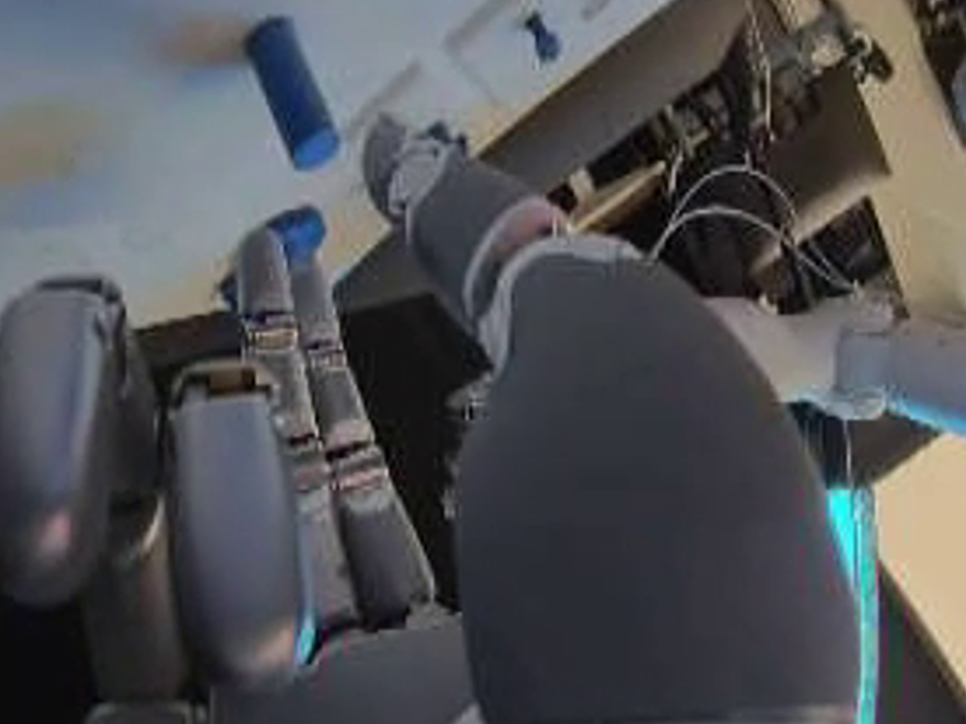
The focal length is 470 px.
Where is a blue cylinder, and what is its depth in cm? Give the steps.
Location: (285, 71)
Opposite edges: (262, 21), (321, 163)
Size in pixels = √((321 - 262)² + (163 - 21)²) = 154 px
Actual size ≈ 4.4 cm
Depth = focal length · actual size / size in pixels = 470 · 4.4 / 154 = 13.4 cm
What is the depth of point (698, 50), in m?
0.48
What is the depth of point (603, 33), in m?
0.29
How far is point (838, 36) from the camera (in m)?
1.04
